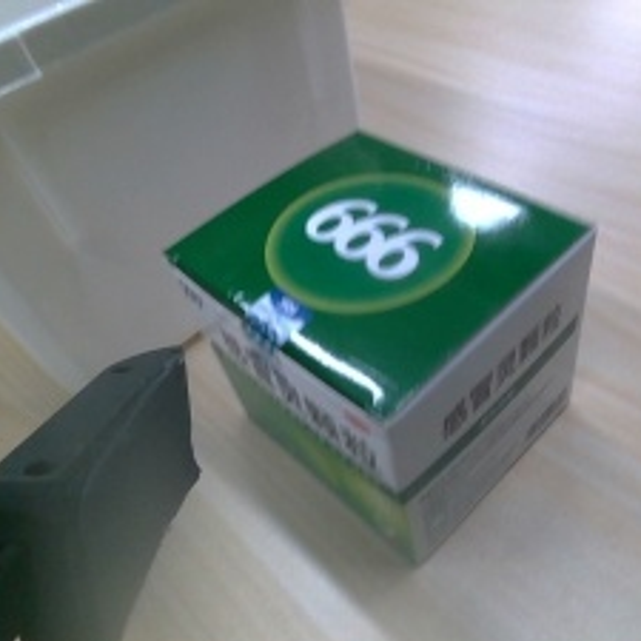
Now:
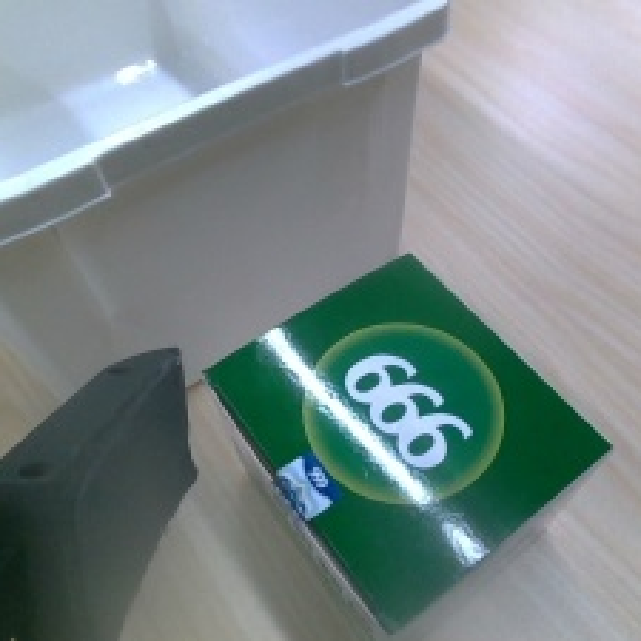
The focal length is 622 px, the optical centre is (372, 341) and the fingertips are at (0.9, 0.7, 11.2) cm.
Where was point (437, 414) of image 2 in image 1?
[404, 235]
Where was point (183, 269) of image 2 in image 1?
[140, 186]
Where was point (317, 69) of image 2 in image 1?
out of view
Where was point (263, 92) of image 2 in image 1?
out of view
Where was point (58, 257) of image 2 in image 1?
[1, 155]
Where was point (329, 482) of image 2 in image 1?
[299, 308]
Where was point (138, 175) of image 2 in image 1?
[68, 58]
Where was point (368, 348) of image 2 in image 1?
[327, 199]
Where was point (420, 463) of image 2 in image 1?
[391, 273]
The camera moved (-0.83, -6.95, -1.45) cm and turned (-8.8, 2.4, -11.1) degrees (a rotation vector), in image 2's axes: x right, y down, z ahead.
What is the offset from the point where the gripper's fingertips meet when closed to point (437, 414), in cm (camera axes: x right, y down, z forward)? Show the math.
Same point in image 1: (404, 235)
Lens distortion: small
With the camera's turn undone = (404, 235) rotated by (8.8, -2.4, 11.1) degrees = (409, 140)
Parallax in y = 140 - 414 = -274 px
Pixels from centre = 140 - 341 = -201 px
Depth = (focal length · move down - pixels from centre · move ahead) / parallax = (622 · (-6.95) - (-201) · (-1.45)) / (-274) = (-4322.9 - 291.45) / (-274) = -4614.35 / (-274) = 16.8 cm
Right of the camera = (x - centre x) · depth / focal length = (437 - 372) · 16.8 / 622 = 1.8 cm
Down from the camera = (y - centre y) · depth / focal length = (414 - 341) · 16.8 / 622 = 2.0 cm
Offset = (right, down, depth) - fingertips = (1.8, 2.0, 16.8) - (0.9, 0.7, 11.2) = (0.9, 1.3, 5.6) cm
Between the fingers? no
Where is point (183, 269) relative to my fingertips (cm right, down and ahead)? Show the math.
Same point in image 1: (140, 186)
Lens distortion: small
With the camera's turn undone = (140, 186) rotated by (8.8, -2.4, 11.1) degrees = (142, 28)
Parallax in y = 28 - 269 = -241 px
Pixels from centre = 28 - 341 = -313 px
Depth = (focal length · move down - pixels from centre · move ahead) / parallax = (622 · (-6.95) - (-313) · (-1.45)) / (-241) = (-4322.9 - 453.85) / (-241) = -4776.75 / (-241) = 19.8 cm
Right of the camera = (x - centre x) · depth / focal length = (183 - 372) · 19.8 / 622 = -6.0 cm
Down from the camera = (y - centre y) · depth / focal length = (269 - 341) · 19.8 / 622 = -2.3 cm
Offset = (right, down, depth) - fingertips = (-6.0, -2.3, 19.8) - (0.9, 0.7, 11.2) = (-6.9, -3.0, 8.6) cm
Between the fingers? no
